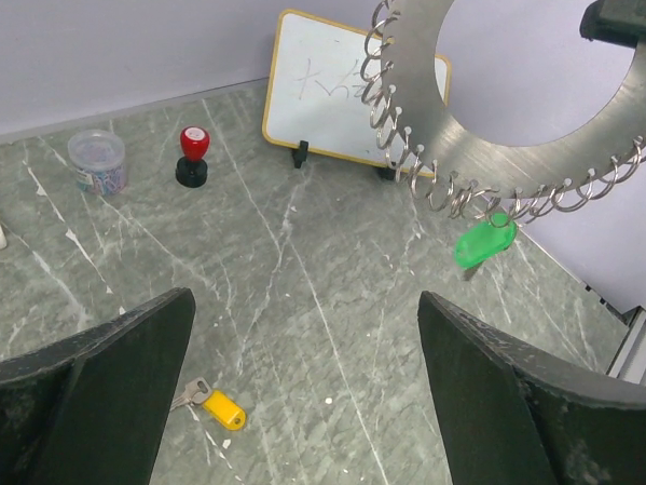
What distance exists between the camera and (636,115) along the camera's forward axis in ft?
0.636

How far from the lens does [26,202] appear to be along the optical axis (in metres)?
0.475

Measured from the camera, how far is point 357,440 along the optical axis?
42.8 cm

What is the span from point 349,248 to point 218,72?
38.3 centimetres

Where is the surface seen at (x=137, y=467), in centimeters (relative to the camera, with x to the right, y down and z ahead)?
(-4.8, 5.8, 10.6)

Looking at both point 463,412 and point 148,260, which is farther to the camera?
point 148,260

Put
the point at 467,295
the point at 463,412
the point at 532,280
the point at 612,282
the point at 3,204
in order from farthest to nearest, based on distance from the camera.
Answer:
the point at 612,282 → the point at 532,280 → the point at 467,295 → the point at 3,204 → the point at 463,412

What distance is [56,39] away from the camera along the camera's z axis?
49.9 cm

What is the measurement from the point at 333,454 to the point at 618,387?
394 millimetres

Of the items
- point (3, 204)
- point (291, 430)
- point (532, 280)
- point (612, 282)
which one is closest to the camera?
point (291, 430)

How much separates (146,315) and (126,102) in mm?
613

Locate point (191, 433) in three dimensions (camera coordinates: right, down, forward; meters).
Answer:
(-0.122, 0.176, 0.385)

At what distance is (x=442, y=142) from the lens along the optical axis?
219mm

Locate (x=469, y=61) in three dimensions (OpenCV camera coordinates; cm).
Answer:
(25.8, -31.8, 74.2)

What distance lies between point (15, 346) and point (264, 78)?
22.90 inches

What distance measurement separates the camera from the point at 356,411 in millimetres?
447

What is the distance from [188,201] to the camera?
54.8 centimetres

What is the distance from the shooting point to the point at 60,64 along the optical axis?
1.720ft

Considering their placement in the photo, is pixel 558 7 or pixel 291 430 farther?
pixel 558 7

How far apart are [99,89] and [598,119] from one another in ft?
1.987

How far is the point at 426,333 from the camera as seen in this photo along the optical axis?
0.453ft

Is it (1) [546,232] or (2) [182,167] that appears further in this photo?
(1) [546,232]

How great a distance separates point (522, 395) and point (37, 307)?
465 millimetres
